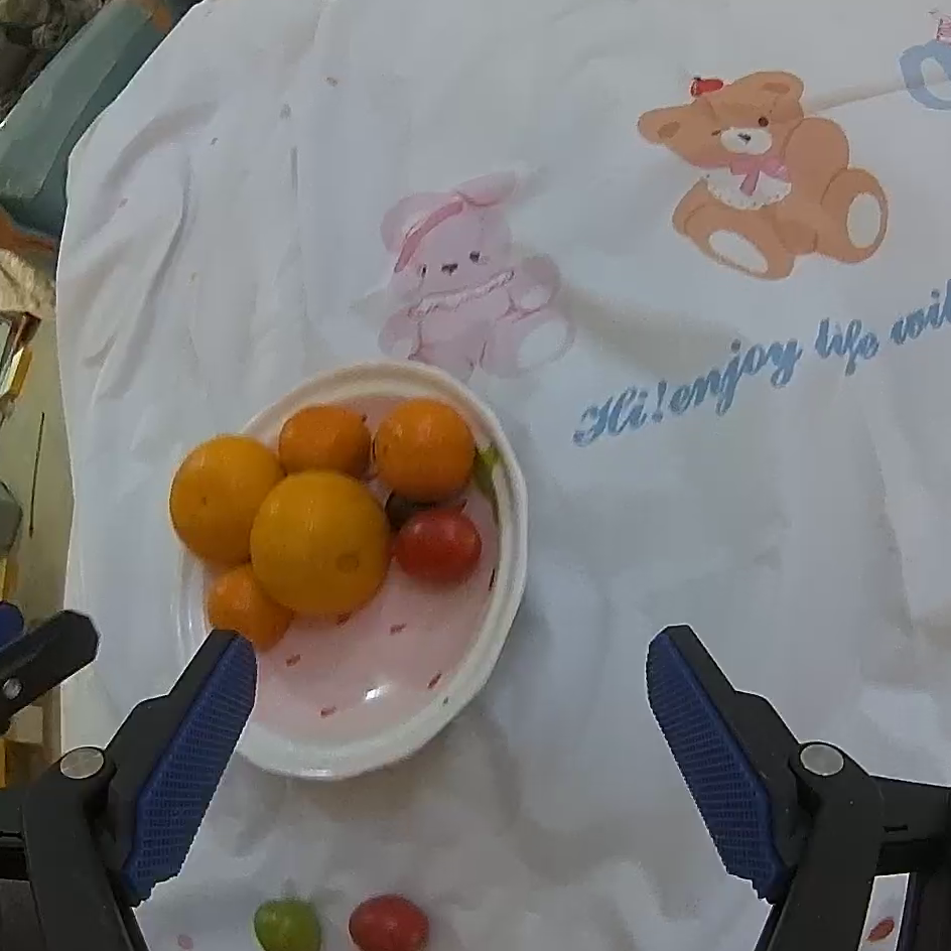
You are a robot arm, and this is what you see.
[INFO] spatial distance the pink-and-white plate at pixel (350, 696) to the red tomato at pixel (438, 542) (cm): 9
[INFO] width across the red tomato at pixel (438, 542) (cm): 4
